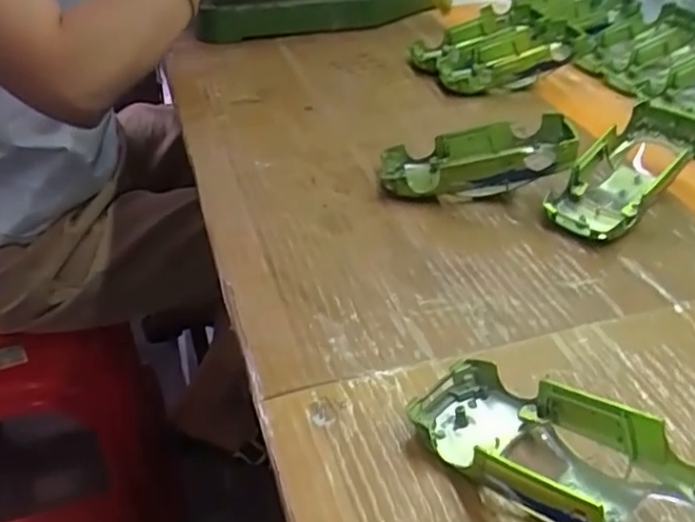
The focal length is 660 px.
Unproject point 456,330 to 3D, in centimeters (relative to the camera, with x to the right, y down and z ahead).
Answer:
(5.8, 3.7, 35.6)

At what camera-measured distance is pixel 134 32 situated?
557mm

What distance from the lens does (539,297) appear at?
378 mm

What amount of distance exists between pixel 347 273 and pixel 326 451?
0.413 ft

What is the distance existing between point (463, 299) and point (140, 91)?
893mm

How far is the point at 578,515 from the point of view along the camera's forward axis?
23.6 centimetres

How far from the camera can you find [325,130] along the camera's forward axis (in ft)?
1.820

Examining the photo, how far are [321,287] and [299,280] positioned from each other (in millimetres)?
15

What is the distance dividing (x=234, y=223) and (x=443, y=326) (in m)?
0.162

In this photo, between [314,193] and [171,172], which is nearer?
[314,193]

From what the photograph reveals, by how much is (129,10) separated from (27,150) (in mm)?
234

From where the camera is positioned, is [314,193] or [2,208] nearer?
[314,193]

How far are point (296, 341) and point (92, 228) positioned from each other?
0.492 m

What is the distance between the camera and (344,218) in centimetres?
44.1

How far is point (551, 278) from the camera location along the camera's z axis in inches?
15.53

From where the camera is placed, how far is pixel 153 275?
0.854 metres

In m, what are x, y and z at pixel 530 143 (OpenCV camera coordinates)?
(0.132, -0.085, 0.481)

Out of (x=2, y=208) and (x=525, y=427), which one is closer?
(x=525, y=427)

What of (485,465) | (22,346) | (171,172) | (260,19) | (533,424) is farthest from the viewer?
(171,172)

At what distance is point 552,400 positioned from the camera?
29.0 cm

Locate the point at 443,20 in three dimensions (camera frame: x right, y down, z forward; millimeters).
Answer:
(112, -281, 784)

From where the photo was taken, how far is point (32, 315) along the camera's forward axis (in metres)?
0.762

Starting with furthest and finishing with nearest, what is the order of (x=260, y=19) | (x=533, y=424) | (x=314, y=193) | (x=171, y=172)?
(x=171, y=172), (x=260, y=19), (x=314, y=193), (x=533, y=424)
